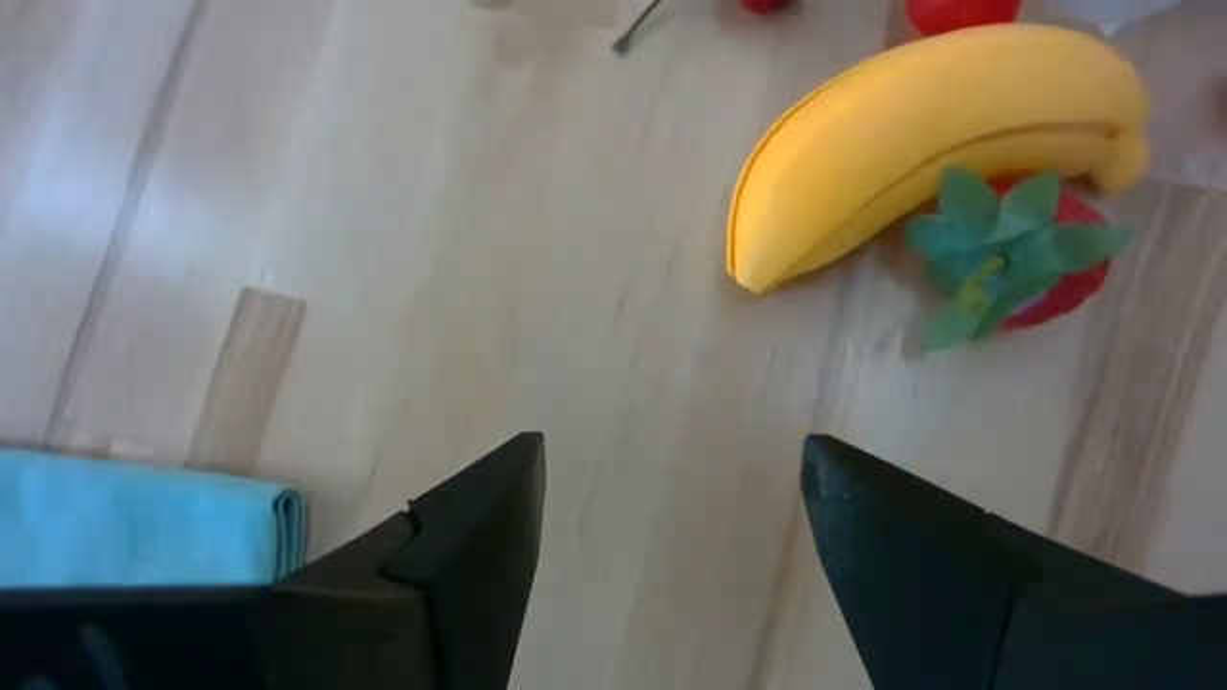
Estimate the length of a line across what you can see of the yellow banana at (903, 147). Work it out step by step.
Physical size ~ 8.8 cm
Endpoints: (732, 197), (1140, 80)
Size in the image = sqrt((1140 - 732)**2 + (197 - 80)**2) = 424 px
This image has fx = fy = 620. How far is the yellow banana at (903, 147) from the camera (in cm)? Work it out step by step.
Distance from the camera = focal length * physical size / size in the image = 620 * 8.8 / 424 = 12.9 cm
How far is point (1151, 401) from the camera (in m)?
0.14
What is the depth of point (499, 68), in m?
0.18
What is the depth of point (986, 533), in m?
0.07
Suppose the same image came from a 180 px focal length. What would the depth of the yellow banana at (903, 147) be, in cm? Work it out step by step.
Distance from the camera = focal length * physical size / size in the image = 180 * 8.8 / 424 = 3.7 cm
